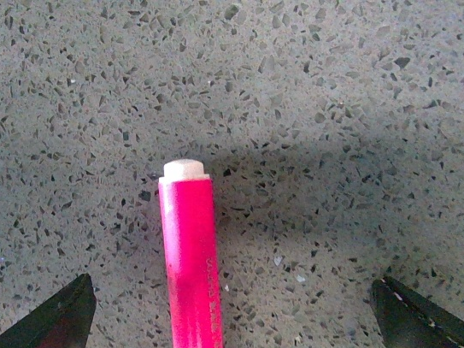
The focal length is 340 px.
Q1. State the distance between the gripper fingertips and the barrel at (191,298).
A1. 0.4 in.

